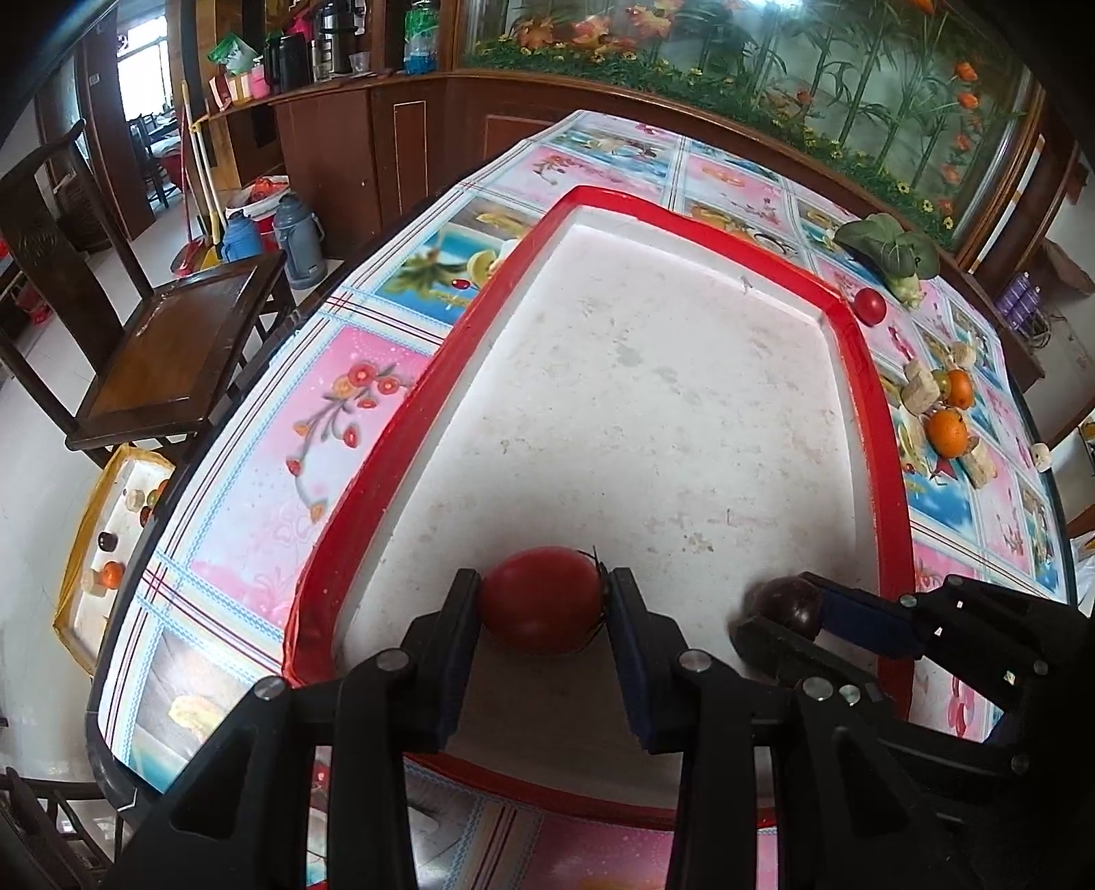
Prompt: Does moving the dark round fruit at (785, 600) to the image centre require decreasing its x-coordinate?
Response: yes

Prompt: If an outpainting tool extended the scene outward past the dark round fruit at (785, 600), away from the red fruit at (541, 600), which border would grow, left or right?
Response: right

